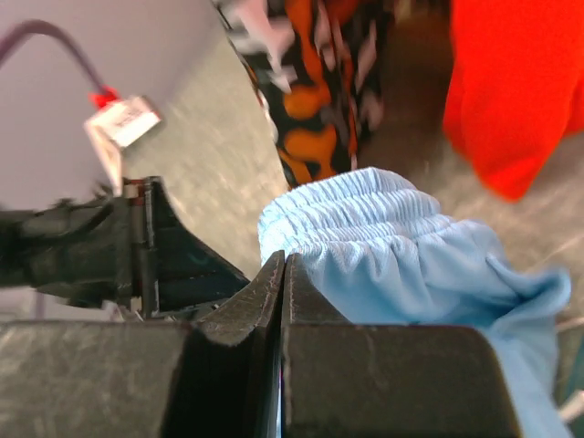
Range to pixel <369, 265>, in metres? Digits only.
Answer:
0.16
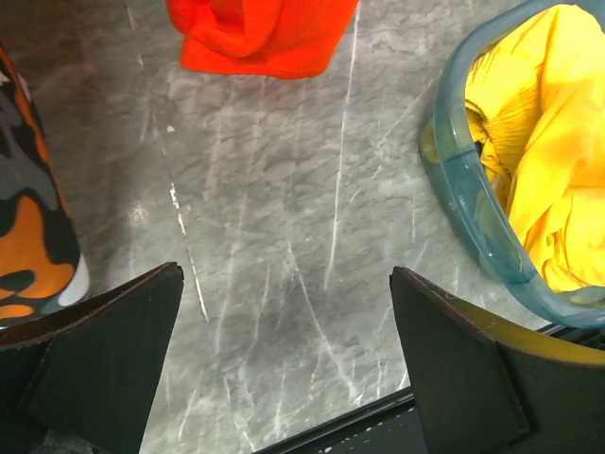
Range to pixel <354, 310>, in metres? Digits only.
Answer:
0.31
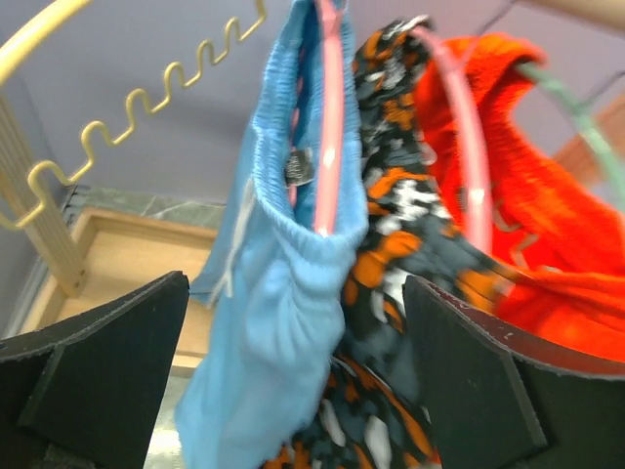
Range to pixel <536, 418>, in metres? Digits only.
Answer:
0.06
